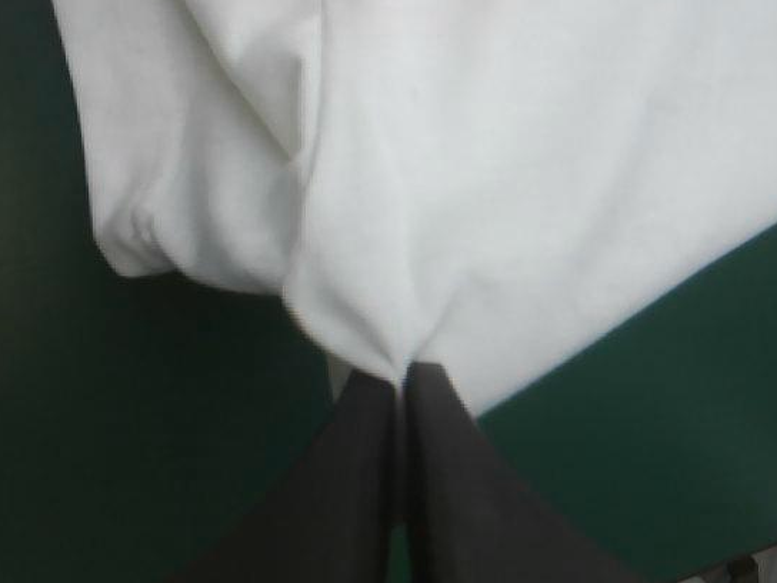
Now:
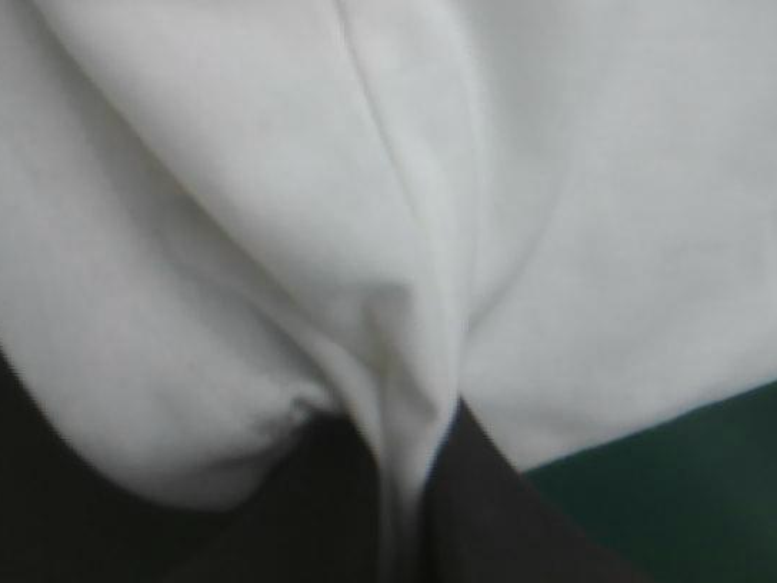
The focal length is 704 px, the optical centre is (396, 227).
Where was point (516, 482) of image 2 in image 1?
on the gripper
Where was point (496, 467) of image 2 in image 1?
on the gripper
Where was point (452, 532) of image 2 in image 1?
on the gripper
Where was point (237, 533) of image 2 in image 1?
on the gripper
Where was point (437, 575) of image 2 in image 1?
on the gripper
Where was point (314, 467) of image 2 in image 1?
on the gripper
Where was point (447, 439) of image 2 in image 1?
on the gripper
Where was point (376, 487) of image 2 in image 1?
on the gripper
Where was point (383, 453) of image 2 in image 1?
on the gripper
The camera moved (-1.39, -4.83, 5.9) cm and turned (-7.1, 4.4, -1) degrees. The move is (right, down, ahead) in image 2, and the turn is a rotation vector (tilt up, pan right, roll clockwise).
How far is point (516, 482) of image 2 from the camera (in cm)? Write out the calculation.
Same point in image 1: it moves with the camera, so can't triangulate
Depth by eye ≈ 8.1 cm
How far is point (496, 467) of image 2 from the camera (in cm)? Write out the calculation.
Same point in image 1: it moves with the camera, so can't triangulate
Depth by eye ≈ 8.4 cm
